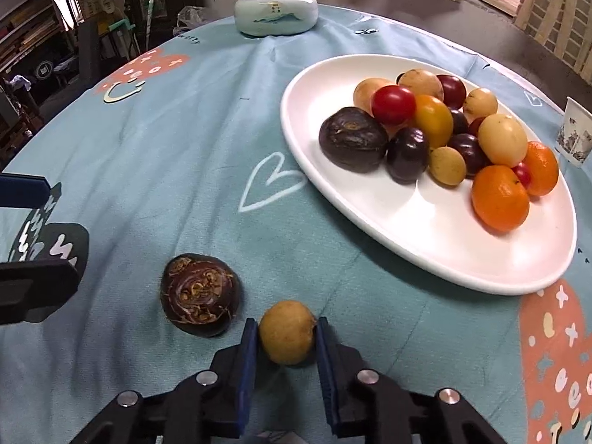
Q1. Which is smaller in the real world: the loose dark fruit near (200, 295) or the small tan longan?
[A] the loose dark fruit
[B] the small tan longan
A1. B

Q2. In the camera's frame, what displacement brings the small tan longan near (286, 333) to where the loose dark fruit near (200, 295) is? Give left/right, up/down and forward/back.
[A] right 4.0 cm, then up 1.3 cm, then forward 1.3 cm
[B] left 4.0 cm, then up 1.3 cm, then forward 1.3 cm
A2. B

